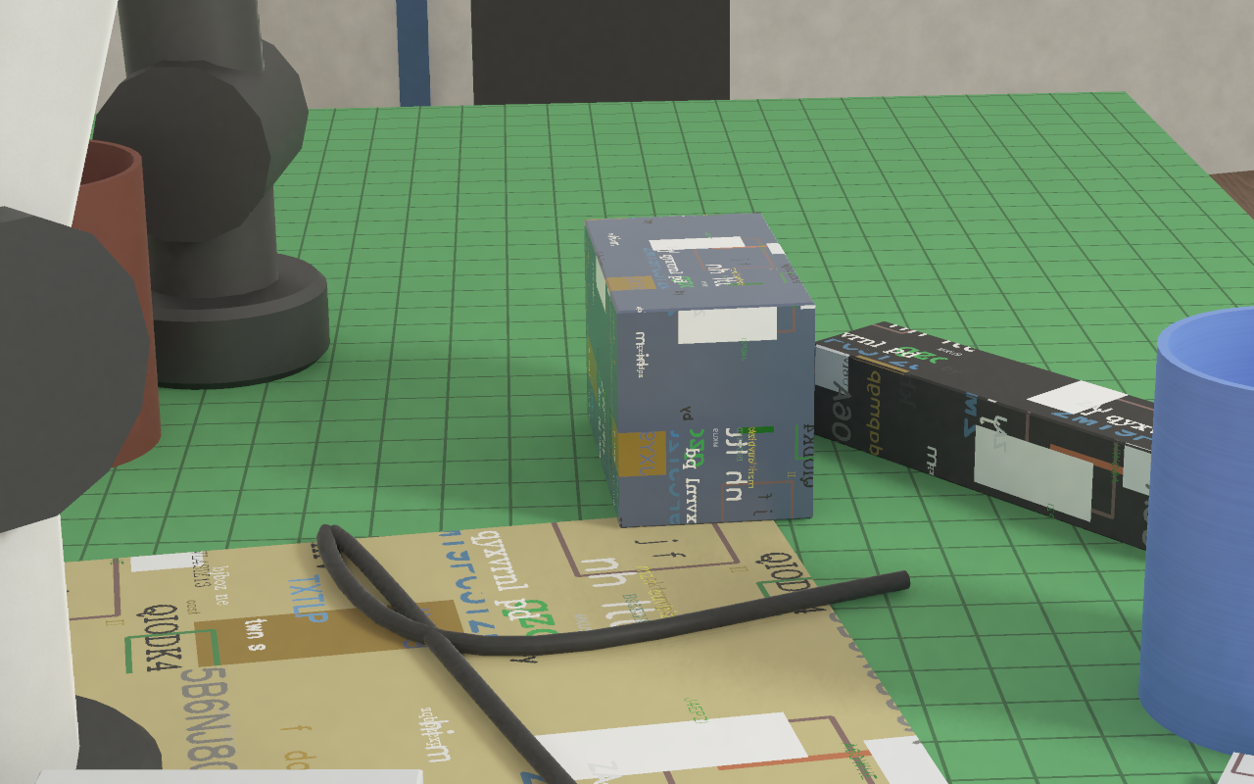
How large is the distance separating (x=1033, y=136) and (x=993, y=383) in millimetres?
550

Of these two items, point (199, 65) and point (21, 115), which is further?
point (199, 65)

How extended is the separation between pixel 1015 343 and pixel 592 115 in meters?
0.481

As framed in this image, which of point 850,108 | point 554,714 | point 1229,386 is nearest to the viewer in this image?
point 1229,386

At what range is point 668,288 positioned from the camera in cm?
97.4

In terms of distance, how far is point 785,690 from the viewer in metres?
0.846

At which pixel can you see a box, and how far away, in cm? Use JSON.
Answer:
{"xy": [699, 369], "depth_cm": 95.9}

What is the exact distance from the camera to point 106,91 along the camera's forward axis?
3502 mm

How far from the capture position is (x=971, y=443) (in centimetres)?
100.5

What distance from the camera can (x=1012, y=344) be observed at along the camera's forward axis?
3.858 feet

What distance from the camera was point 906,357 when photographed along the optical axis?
1.041 meters

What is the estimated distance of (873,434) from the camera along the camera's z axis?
3.424ft

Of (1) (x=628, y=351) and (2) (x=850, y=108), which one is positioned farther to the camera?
(2) (x=850, y=108)

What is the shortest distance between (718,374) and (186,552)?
19.9cm

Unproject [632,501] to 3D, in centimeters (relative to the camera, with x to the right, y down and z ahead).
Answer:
(0.2, 3.9, 97.2)

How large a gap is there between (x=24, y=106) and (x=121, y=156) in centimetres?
40.7

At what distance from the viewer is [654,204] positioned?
1.404 meters

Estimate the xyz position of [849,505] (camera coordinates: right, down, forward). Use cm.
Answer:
(8.2, 4.2, 99.8)
